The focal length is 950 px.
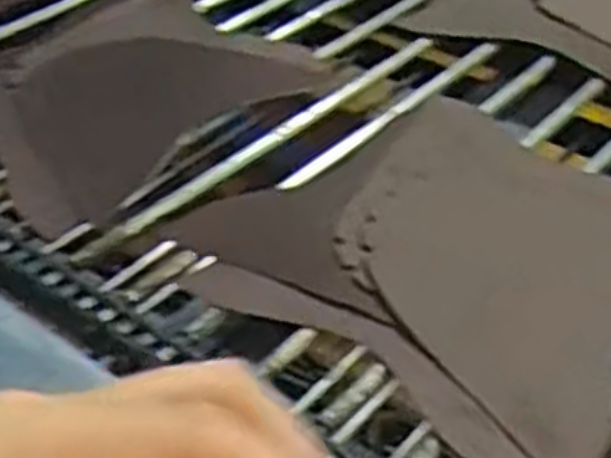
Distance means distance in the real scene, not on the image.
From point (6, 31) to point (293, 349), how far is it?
522 millimetres

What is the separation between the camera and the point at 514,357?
561mm

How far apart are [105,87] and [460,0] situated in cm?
37.4

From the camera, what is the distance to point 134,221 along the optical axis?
68.9cm

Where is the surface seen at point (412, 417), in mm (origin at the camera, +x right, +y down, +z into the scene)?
(61, 107, 537)

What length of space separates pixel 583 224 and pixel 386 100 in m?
0.229

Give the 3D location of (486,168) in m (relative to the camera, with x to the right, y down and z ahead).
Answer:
(0.138, -0.046, 0.714)

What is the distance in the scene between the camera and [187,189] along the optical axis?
0.717 m

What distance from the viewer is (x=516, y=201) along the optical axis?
0.681 meters

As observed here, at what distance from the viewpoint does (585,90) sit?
0.817 metres

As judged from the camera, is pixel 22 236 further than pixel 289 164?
No

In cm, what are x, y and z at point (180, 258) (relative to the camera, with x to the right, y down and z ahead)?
(-8.7, 2.1, 67.0)

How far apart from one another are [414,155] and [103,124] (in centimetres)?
25.8

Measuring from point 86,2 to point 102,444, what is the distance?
87.1 cm

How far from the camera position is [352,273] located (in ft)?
2.069

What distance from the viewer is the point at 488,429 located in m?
0.530

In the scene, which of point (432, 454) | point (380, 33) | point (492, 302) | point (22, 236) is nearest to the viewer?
point (432, 454)

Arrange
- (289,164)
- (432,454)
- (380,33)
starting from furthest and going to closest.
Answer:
(380,33)
(289,164)
(432,454)

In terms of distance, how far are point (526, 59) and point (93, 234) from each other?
0.425 metres

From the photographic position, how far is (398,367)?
1.851 feet

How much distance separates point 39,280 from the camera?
66.0 cm

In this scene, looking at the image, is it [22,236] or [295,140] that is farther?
[295,140]

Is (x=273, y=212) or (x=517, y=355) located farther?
(x=273, y=212)
